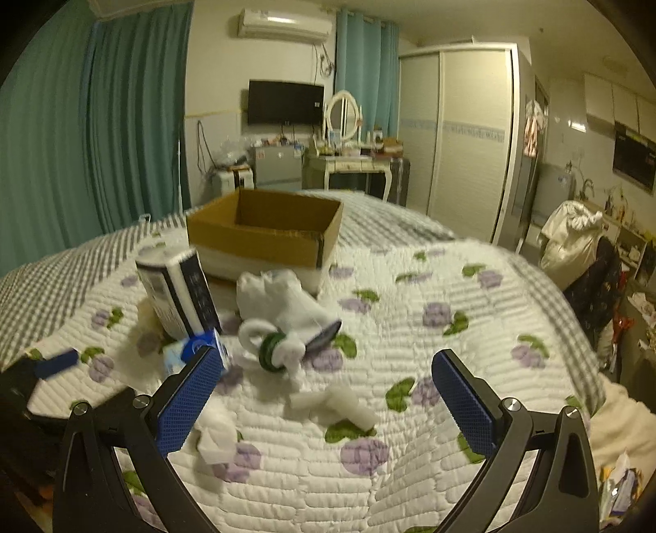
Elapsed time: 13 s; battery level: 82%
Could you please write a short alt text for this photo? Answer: Gripper jaws reach over a flowery quilted bed in a lived-in room.
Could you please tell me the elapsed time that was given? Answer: 13 s
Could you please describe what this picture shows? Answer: A two-fingered gripper is held over a bed with a floral quilted cover, on which an open cardboard box and several small items lie, in a furnished room.
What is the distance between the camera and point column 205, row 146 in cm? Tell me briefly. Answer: Depth: 176.2 cm.
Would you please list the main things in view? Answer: Gripper, bed, quilt, cardboard box, black-and-white cylinder, white items, curtains, television, air conditioner, mirror, wardrobe
